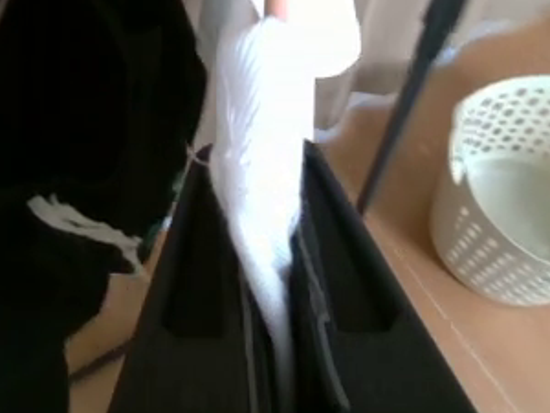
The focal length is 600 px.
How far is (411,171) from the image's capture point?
1383 millimetres

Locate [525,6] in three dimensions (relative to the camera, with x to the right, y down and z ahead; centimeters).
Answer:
(58.6, -47.2, 143.7)

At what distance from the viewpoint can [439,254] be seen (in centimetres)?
126.9

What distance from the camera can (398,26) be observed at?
112.6 centimetres

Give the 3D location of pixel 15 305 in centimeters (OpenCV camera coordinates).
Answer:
(-13.0, 5.0, 28.6)

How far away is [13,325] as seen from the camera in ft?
0.93

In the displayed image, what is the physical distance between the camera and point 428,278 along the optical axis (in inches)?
50.18

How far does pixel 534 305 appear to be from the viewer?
1.25m

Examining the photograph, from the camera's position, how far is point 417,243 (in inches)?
51.51

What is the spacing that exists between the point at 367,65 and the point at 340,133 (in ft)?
0.68

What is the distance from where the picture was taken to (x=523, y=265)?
3.281ft

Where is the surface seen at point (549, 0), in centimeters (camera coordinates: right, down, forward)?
(66.5, -50.3, 149.3)

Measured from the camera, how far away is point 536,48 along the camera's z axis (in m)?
1.52
